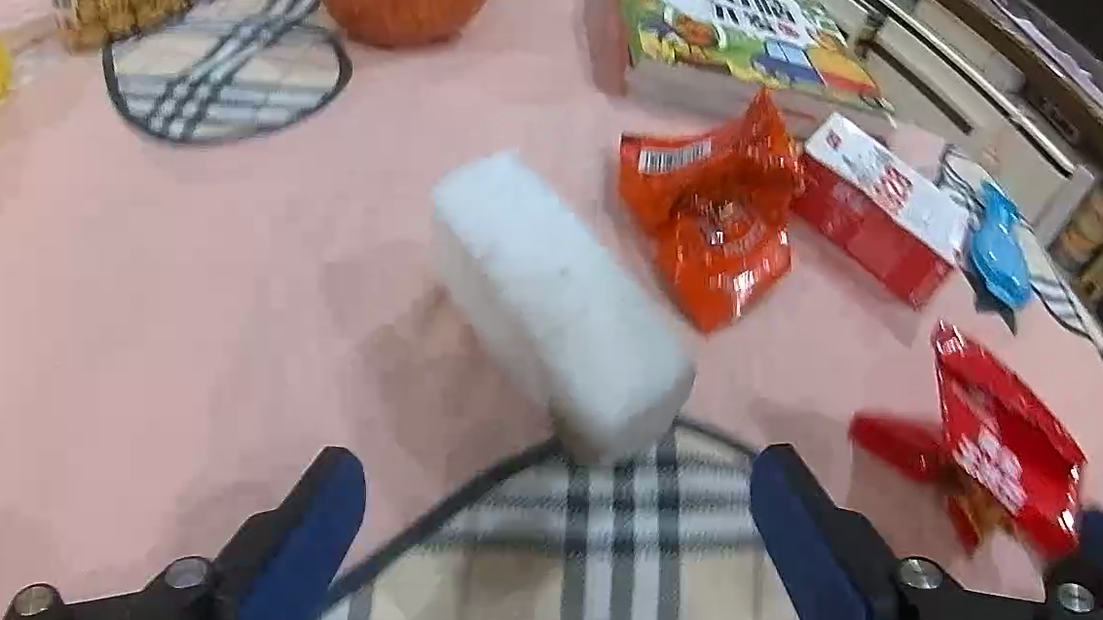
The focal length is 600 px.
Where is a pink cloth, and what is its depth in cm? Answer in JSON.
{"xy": [91, 342], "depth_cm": 14.9}
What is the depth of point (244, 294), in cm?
17.2
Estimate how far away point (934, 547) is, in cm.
15.9
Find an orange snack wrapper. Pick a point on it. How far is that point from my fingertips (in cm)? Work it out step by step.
Where the fingertips would meet: at (550, 450), depth ≈ 13.1 cm
Orange snack wrapper: at (714, 197), depth ≈ 20.8 cm
Ahead = object depth - fingertip depth = 20.8 - 13.1 = 7.7 cm
Right of the fingertips ≈ 5.8 cm
Down from the fingertips ≈ -6.9 cm
Straight-line distance = √(ahead² + right² + down²) = √(7.7² + 5.8² + (-6.9)²) = 11.9 cm
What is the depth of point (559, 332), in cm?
13.8
